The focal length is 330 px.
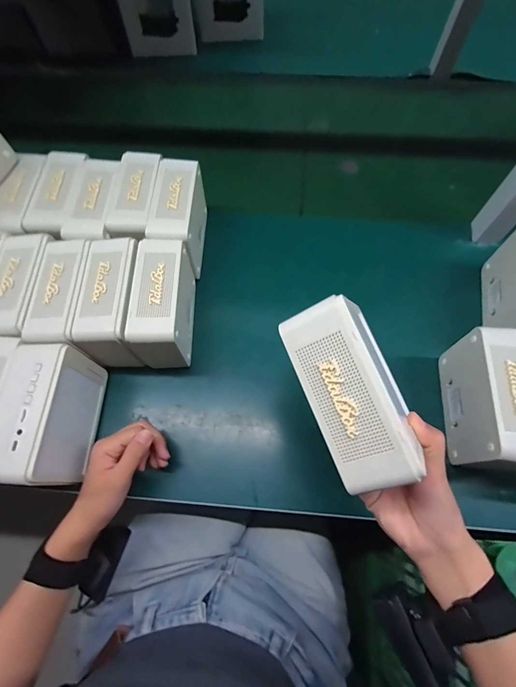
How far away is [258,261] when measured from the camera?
1.706 feet

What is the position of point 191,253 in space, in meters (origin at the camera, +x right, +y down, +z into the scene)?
(-0.091, -0.124, 0.449)

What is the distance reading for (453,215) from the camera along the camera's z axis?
0.54 m

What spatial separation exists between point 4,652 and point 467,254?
0.73 meters

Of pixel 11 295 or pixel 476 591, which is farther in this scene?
pixel 11 295

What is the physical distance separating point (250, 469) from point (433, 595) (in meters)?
0.21

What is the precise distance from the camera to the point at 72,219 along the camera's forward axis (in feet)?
1.37

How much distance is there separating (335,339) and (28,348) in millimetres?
324

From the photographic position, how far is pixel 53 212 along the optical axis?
420 millimetres

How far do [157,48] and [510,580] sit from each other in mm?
1049

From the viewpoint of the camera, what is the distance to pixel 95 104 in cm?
73.1

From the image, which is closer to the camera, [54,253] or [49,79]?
[54,253]

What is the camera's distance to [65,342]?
35.2cm

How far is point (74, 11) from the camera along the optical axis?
2.113 ft

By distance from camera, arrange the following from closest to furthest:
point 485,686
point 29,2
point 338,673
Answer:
point 485,686, point 338,673, point 29,2

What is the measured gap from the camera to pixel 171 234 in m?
0.41

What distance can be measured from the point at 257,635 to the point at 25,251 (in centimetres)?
51.7

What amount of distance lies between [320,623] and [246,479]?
20.8cm

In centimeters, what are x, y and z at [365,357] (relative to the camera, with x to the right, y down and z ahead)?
(7.5, 1.0, 22.6)

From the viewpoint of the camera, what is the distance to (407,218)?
52.7 cm

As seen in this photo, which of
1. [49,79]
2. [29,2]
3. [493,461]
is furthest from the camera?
[49,79]

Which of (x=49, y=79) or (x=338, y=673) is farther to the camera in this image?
(x=49, y=79)

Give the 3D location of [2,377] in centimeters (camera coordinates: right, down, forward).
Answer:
(-26.2, 3.5, 33.5)
